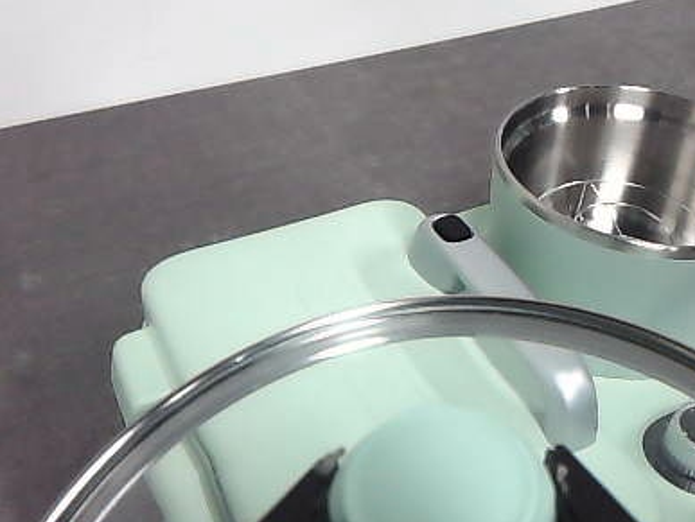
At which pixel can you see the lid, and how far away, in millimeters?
(216, 393), 170 millimeters

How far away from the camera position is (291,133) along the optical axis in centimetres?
70.4

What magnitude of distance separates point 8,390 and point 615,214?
0.378m

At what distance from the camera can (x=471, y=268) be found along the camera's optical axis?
1.269 ft

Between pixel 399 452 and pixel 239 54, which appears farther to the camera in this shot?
pixel 239 54

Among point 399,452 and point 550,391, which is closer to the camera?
point 399,452

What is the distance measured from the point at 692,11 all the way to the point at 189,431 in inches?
35.20

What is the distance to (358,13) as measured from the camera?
0.783 metres

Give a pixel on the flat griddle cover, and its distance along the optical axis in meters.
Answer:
[270,304], 0.422 meters

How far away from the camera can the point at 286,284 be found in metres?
0.434

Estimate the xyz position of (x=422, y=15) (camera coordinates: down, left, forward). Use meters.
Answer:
(-0.244, -0.075, 0.814)

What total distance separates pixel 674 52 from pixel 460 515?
0.826 metres

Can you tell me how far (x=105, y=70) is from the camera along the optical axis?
0.716 meters

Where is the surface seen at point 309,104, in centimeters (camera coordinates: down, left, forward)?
(-13.9, 3.3, 74.1)

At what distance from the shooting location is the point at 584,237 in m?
0.381

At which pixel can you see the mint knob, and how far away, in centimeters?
(439, 501), 10.1 centimeters

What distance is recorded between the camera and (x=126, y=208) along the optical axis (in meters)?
0.628

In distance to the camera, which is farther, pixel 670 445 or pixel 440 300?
pixel 670 445

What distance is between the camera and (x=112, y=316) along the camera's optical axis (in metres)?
0.541

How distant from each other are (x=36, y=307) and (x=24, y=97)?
23.2cm
